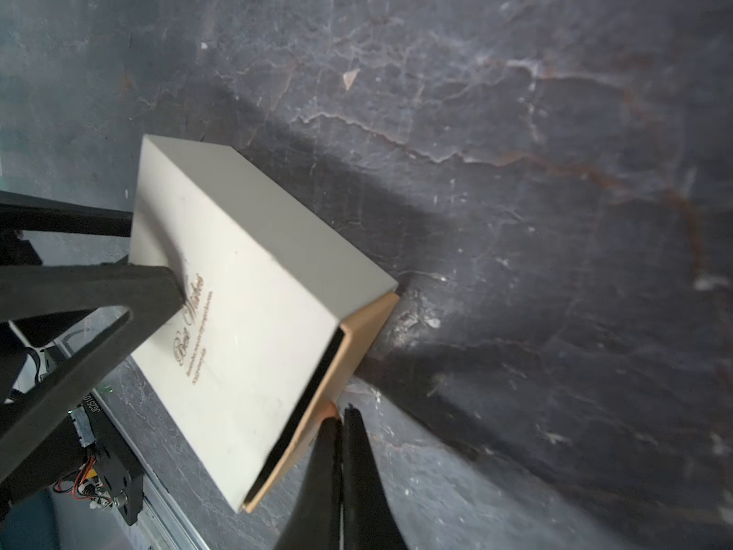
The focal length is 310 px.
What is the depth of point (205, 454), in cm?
11.7
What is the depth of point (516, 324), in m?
0.083
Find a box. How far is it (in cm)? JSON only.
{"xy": [264, 344], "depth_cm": 8.8}
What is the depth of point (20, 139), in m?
0.298
